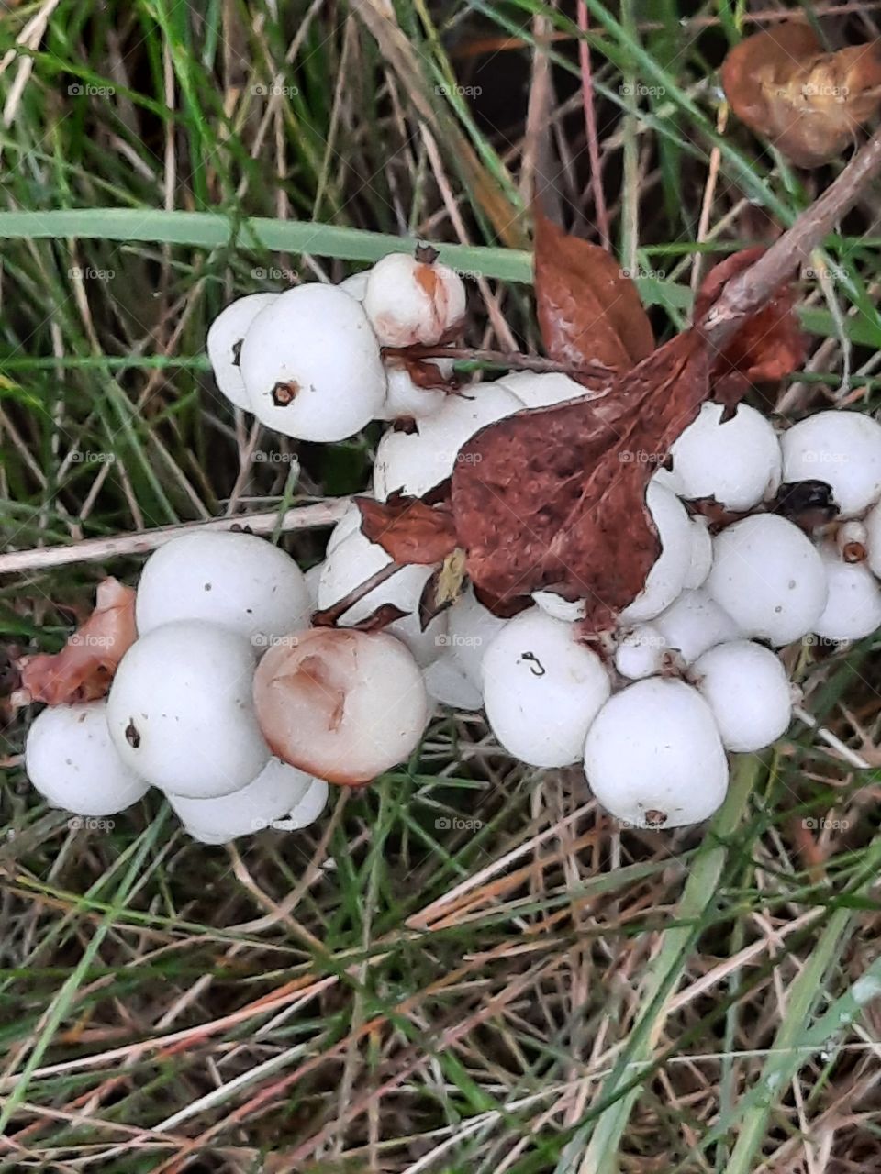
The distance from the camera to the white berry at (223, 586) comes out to 135 millimetres.
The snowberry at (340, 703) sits 128 millimetres from the camera.
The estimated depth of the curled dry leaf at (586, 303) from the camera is 128 millimetres.
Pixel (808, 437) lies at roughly 145 millimetres from the camera.
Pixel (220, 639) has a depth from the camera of 131 millimetres.
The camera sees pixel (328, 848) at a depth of 181 millimetres.
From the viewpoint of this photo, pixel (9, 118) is 176 millimetres away.
